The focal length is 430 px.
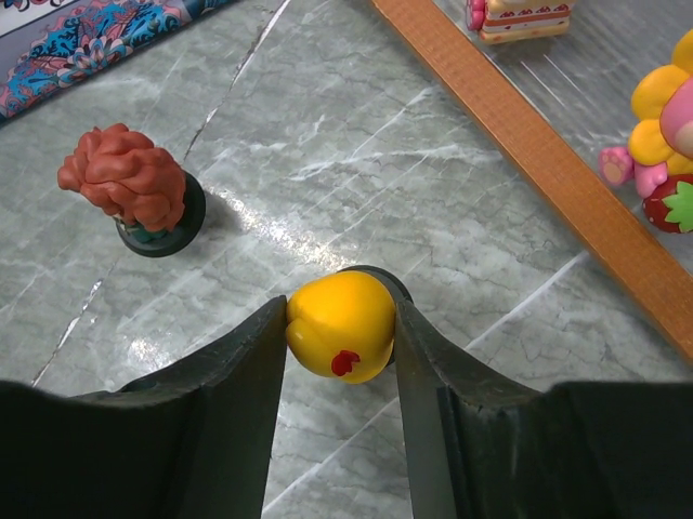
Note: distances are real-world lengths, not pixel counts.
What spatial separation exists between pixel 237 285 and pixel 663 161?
177 mm

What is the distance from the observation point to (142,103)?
8.91 inches

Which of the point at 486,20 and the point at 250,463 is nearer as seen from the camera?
the point at 250,463

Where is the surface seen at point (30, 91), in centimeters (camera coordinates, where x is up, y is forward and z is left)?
(9.0, 22.7, 17.5)

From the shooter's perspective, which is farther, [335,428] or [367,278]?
[335,428]

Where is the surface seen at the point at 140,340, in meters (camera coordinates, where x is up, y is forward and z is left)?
(-0.039, 0.199, 0.101)

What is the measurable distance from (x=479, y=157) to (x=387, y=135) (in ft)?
0.15

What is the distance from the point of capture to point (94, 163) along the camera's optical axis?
0.516 ft

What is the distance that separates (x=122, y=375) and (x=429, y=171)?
17.2 cm

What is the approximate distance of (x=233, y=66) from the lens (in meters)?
0.23

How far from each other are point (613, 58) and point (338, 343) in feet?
0.63

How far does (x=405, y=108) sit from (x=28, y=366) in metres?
0.22

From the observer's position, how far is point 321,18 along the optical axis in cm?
22.5

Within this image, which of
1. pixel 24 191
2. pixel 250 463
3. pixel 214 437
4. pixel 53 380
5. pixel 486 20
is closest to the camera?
pixel 214 437

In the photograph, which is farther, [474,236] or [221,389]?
[474,236]

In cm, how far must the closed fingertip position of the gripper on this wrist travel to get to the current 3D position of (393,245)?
5.7

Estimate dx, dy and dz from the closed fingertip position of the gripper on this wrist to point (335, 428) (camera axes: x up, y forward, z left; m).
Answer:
(-0.055, 0.033, 0.003)

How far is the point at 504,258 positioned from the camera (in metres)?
0.19

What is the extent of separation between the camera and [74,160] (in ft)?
0.52

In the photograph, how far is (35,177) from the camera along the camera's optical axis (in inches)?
8.81

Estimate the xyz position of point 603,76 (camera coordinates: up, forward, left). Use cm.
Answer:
(8.7, 20.1, -11.9)

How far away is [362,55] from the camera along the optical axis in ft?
0.71

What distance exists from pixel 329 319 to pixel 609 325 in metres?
0.12

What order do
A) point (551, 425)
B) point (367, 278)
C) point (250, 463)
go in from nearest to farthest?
point (551, 425) → point (250, 463) → point (367, 278)

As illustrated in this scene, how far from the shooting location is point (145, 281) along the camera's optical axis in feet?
0.67

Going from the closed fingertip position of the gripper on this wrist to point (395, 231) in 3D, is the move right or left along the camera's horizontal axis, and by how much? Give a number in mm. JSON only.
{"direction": "right", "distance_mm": 24}

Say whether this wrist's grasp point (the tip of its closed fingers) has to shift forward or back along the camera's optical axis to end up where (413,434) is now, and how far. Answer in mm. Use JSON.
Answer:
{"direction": "back", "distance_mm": 50}
